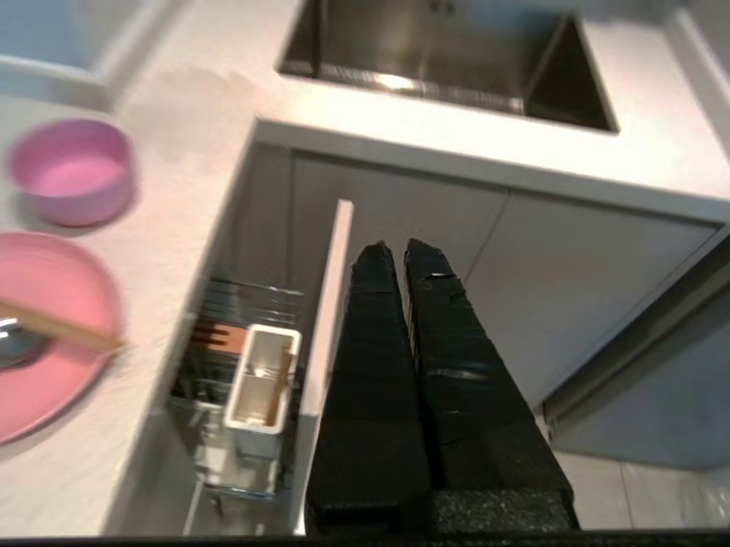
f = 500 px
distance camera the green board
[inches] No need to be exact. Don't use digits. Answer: not visible
How far back from the lens is the spot at 496,273? [inches] No need to be exact. Don't use digits. Answer: thirty-four inches
What's nearer the camera in this picture, the plate or the spot at 178,309? Answer: the plate
By what amount is the spot at 655,360 deeper than the spot at 121,452? [inches] No need to be exact. Don't use digits. Answer: twenty-one inches
